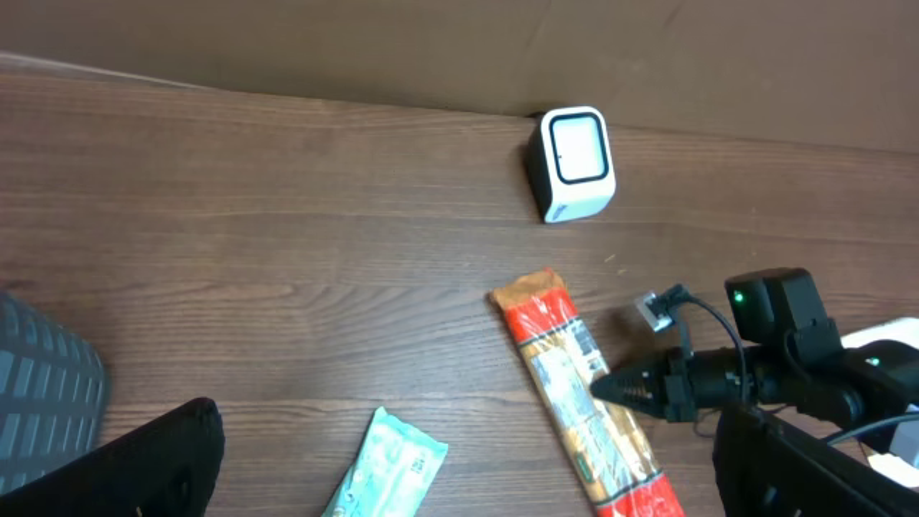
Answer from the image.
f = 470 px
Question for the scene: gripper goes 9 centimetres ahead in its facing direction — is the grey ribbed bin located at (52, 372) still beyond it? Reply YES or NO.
YES
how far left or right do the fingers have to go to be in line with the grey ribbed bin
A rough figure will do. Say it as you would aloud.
Thirty centimetres to the left
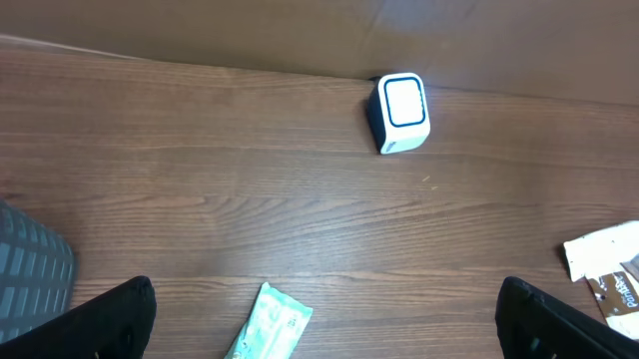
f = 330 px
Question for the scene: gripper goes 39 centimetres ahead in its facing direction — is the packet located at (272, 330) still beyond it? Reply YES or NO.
NO
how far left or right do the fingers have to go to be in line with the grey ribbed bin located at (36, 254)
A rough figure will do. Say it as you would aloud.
Thirty centimetres to the left
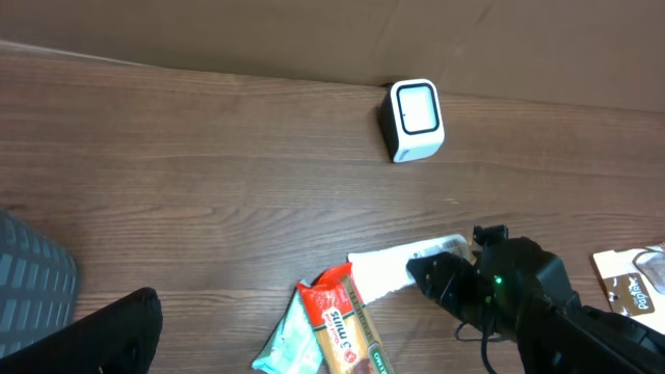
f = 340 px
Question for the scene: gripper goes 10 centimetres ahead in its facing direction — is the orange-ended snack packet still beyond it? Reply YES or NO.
YES
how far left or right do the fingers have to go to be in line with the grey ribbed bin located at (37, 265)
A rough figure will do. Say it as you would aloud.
Thirty-one centimetres to the left
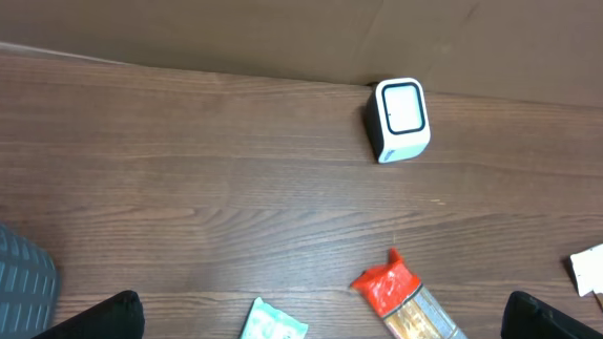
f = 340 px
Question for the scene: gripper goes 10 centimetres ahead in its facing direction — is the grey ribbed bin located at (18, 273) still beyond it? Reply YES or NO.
YES
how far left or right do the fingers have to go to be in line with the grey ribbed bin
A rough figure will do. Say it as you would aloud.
Thirty centimetres to the left
